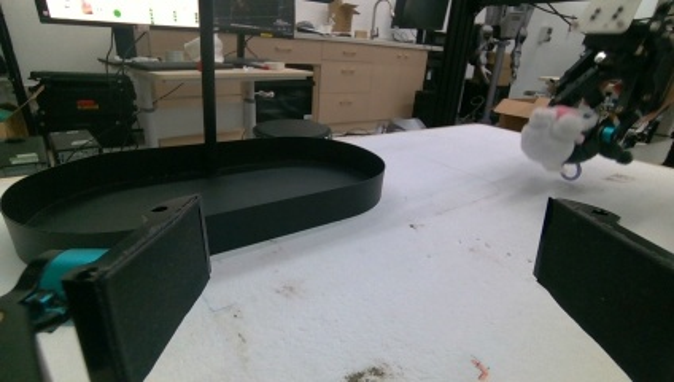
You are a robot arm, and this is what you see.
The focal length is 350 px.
depth from camera for the toy at pixel column 557, row 136
(in m)
=> Maybe 0.329 m.
Determine whether point column 253, row 301 is positioned farther from the camera than point column 310, row 199. (yes/no)
=> No.
What's the depth of point column 169, row 124 in this frame? (in m)
=> Close to 1.767 m.
How far is the toy at pixel column 557, row 136 to point column 382, row 338? (in m)
=> ~0.275 m
Between point column 382, row 338 and point column 412, row 188, which is nearer the lens?
=> Point column 382, row 338 sits closer.
Depth estimate for point column 482, row 32, please. (in m)
=> Somewhere near 3.254 m.
